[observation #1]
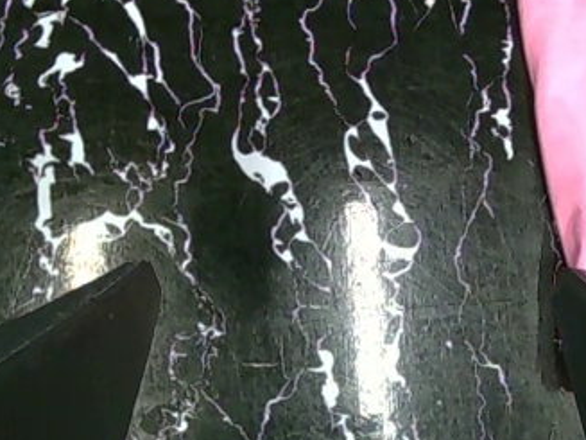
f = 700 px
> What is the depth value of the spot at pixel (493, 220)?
14.0 inches
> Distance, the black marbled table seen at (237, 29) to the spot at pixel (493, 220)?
6.3 inches
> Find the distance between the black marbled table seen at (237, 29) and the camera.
13.4 inches
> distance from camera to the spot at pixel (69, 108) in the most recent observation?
13.1 inches
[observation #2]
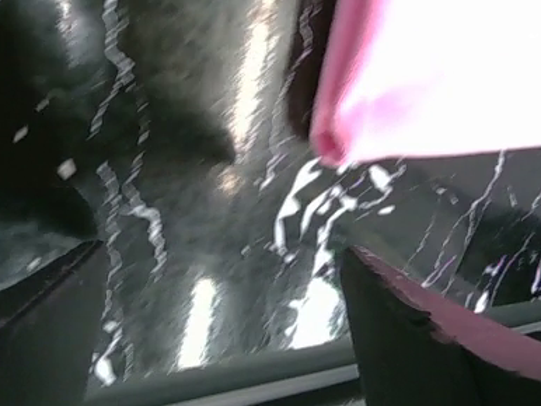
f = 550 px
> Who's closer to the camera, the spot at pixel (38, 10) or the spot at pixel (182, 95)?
The spot at pixel (38, 10)
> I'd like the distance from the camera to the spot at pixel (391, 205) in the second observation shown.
8.3 inches
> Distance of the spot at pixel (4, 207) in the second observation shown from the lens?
5.3 inches
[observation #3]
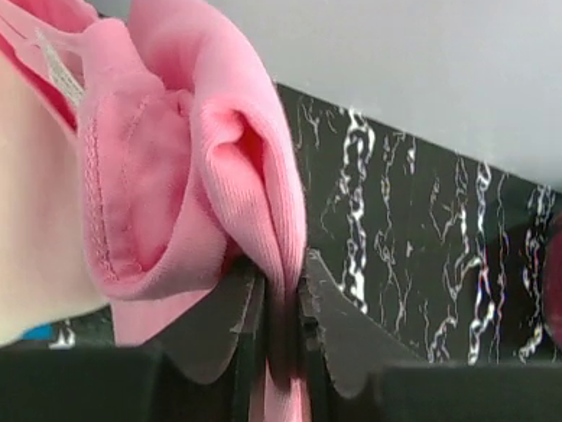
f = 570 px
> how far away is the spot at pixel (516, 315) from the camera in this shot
28.5 inches
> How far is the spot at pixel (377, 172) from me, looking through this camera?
23.8 inches
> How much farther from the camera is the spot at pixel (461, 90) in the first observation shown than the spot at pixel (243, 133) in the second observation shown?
7.6 inches
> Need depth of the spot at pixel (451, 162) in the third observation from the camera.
26.6 inches
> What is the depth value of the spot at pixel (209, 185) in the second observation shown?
6.4 inches
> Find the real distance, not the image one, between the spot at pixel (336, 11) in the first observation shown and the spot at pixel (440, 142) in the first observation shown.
3.3 inches
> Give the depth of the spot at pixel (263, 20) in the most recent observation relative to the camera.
16.9 inches
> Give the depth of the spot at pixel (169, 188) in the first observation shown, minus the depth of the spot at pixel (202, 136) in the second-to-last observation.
7.3 inches
